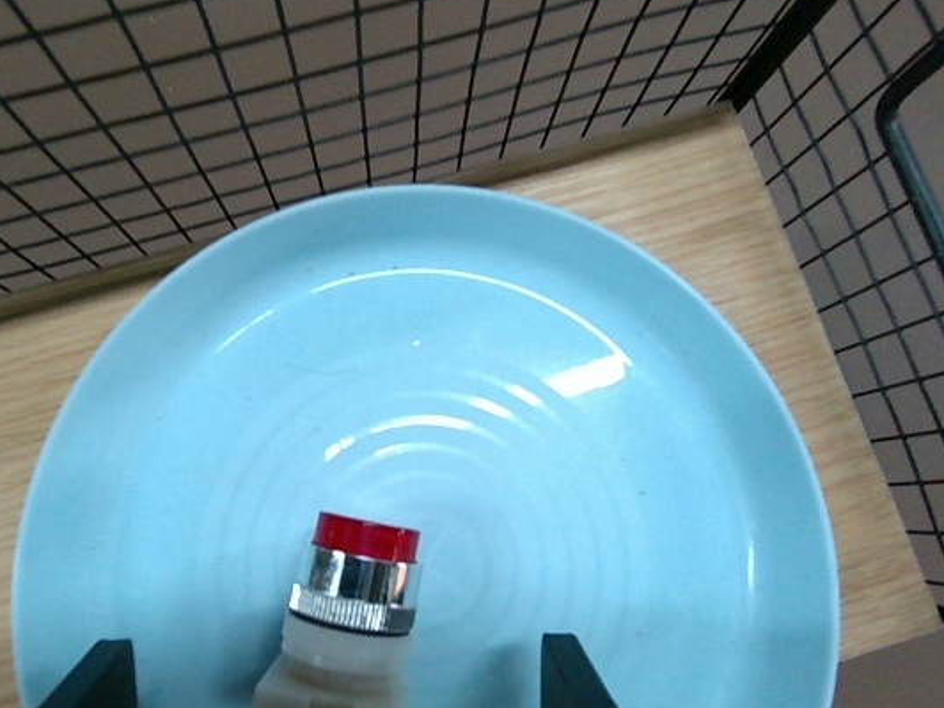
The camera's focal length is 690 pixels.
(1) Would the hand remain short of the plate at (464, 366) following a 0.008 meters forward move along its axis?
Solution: yes
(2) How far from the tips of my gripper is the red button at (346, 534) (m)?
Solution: 0.038 meters, roughly.
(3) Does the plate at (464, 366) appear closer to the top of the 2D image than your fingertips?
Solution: Yes.
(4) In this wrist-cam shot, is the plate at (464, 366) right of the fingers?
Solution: yes
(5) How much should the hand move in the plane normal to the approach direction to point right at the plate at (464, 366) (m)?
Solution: Go 0.030 meters to the right and 0.068 meters up.
